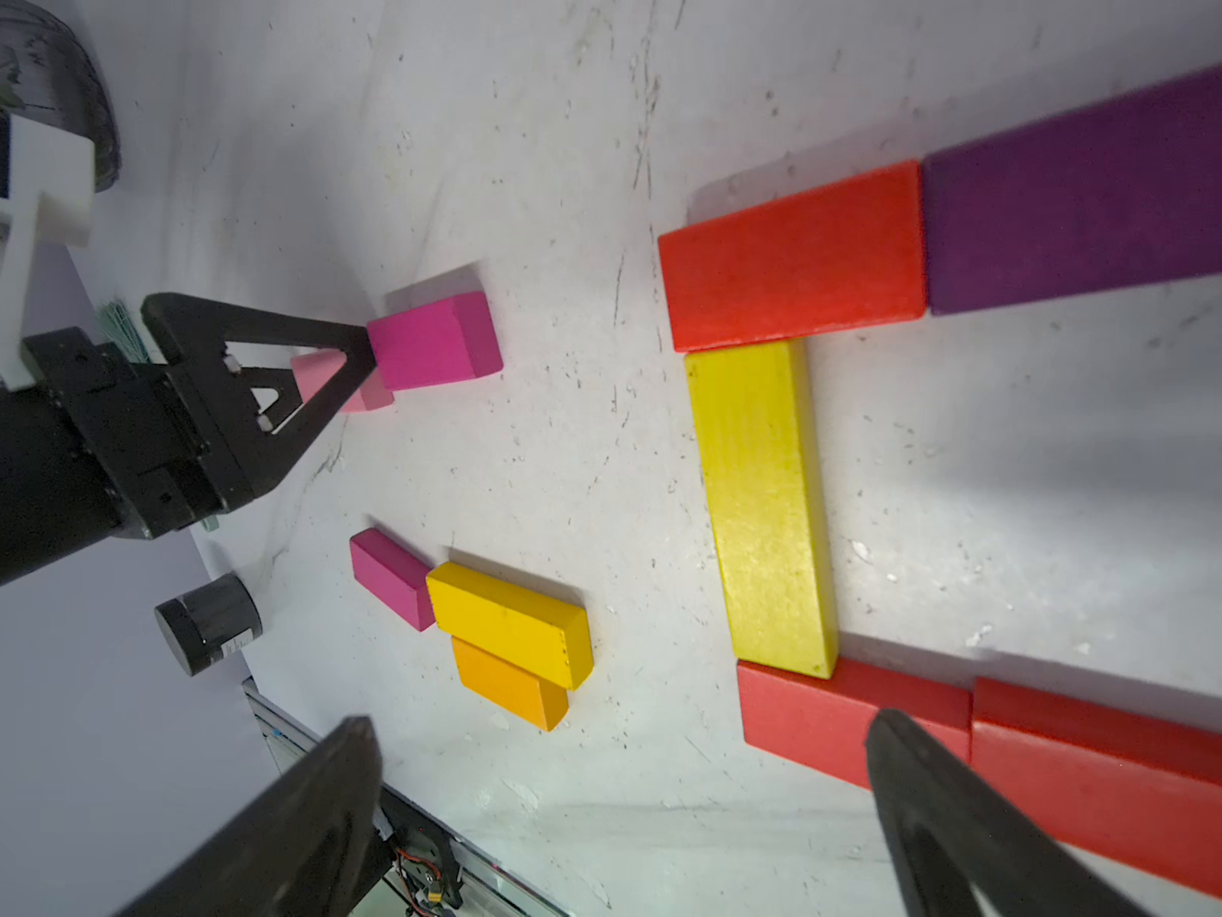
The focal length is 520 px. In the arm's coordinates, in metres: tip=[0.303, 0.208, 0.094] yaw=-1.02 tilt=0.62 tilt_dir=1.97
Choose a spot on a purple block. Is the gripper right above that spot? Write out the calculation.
Purple block: pixel (1138, 173)
Going straight down, the gripper lands at: (756, 566)
Gap right in the picture ≈ 0.055 m
Gap up in the picture ≈ 0.091 m
Picture right, in the arm's axes = (cos(yaw), sin(yaw)) = (cos(-1.02), sin(-1.02)) = (0.523, -0.852)
Picture up, in the arm's axes = (-sin(yaw), cos(yaw)) = (0.852, 0.523)
Move = gap right × picture right + gap up × picture up = 0.055 × (0.523, -0.852) + 0.091 × (0.852, 0.523) = (0.106, 0.001) m
New position = tip + move = (0.303, 0.208) + (0.106, 0.001) = (0.409, 0.209) m
Distance to move = √(0.106² + 0.001²) = 0.106 m
Lined up (within 0.02 m)? 0.106 ≥ 0.02, so no
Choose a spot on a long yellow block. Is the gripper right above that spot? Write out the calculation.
Long yellow block: pixel (763, 507)
Going straight down, the gripper lands at: (756, 566)
Gap right in the picture ≈ 0.000 m
Gap up in the picture ≈ 0.017 m
Picture right, in the arm's axes = (cos(yaw), sin(yaw)) = (cos(-1.02), sin(-1.02)) = (0.523, -0.852)
Picture up, in the arm's axes = (-sin(yaw), cos(yaw)) = (0.852, 0.523)
Move = gap right × picture right + gap up × picture up = 0.000 × (0.523, -0.852) + 0.017 × (0.852, 0.523) = (0.014, 0.009) m
New position = tip + move = (0.303, 0.208) + (0.014, 0.009) = (0.317, 0.217) m
Distance to move = √(0.014² + 0.009²) = 0.017 m
Lined up (within 0.02 m)? 0.017 < 0.02, so yes
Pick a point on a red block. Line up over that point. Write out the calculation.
Red block: pixel (796, 254)
Going straight down, the gripper lands at: (756, 566)
Gap right in the picture ≈ 0.001 m
Gap up in the picture ≈ 0.078 m
Picture right, in the arm's axes = (cos(yaw), sin(yaw)) = (cos(-1.02), sin(-1.02)) = (0.523, -0.852)
Picture up, in the arm's axes = (-sin(yaw), cos(yaw)) = (0.852, 0.523)
Move = gap right × picture right + gap up × picture up = 0.001 × (0.523, -0.852) + 0.078 × (0.852, 0.523) = (0.067, 0.040) m
New position = tip + move = (0.303, 0.208) + (0.067, 0.040) = (0.370, 0.248) m
Distance to move = √(0.067² + 0.040²) = 0.078 m
Lined up already (within 0.02 m)? 0.078 ≥ 0.02, so no
